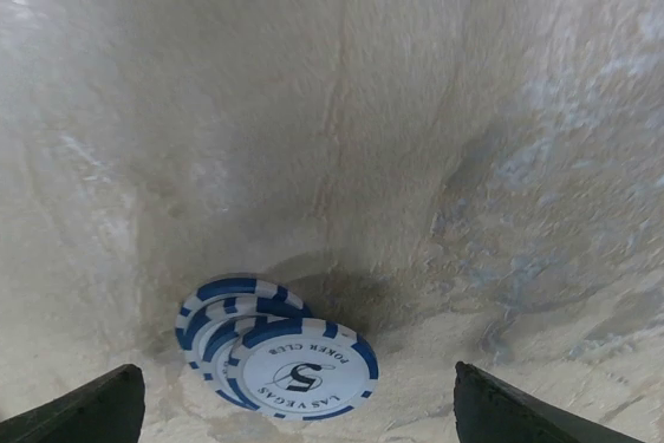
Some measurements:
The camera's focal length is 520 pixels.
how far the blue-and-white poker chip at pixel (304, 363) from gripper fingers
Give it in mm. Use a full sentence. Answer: The straight-line distance between the gripper tips and the blue-and-white poker chip at pixel (304, 363) is 15 mm.
